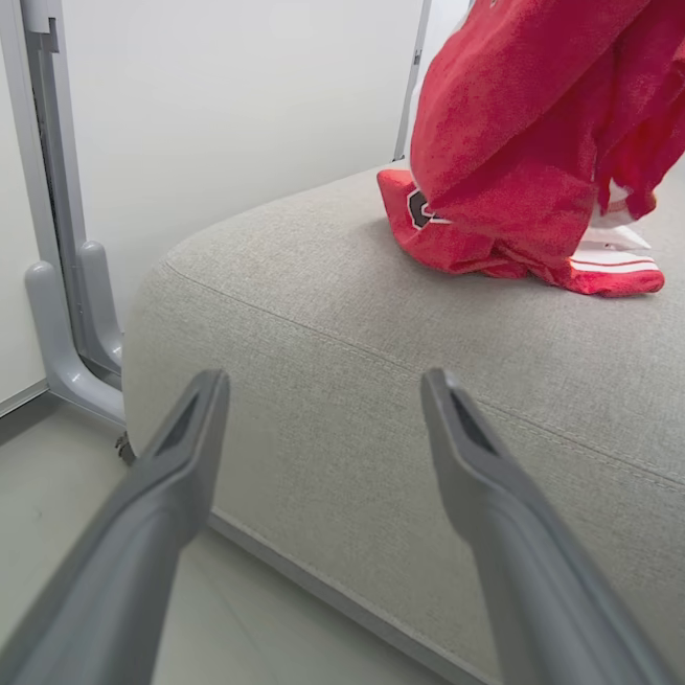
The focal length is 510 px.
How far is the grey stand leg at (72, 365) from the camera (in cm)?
63.3
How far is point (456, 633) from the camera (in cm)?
37.7
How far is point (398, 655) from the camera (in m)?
0.51
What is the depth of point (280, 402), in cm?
38.4
